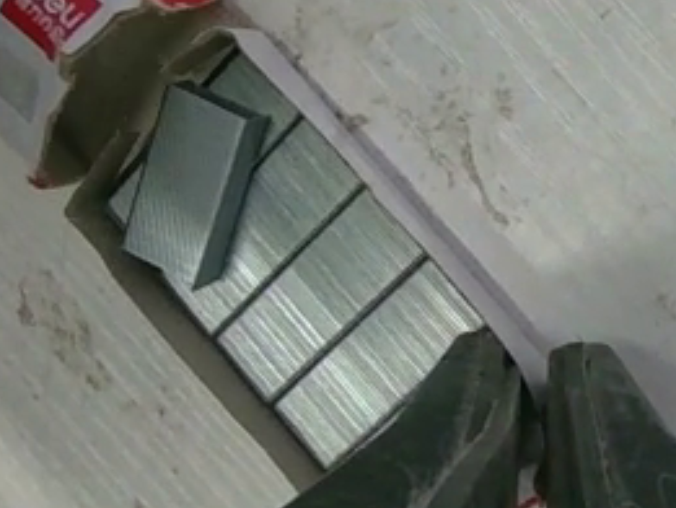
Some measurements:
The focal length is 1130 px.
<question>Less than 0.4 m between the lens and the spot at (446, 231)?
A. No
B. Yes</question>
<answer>B.</answer>
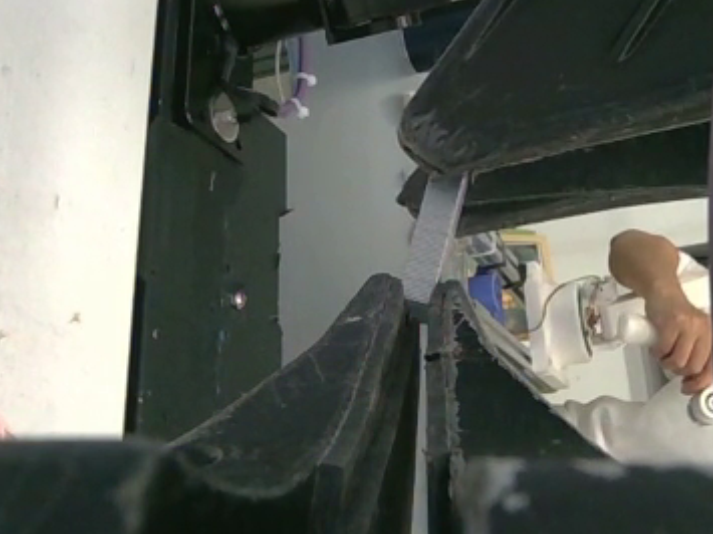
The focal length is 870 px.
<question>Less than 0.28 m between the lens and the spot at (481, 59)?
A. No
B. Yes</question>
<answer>B.</answer>
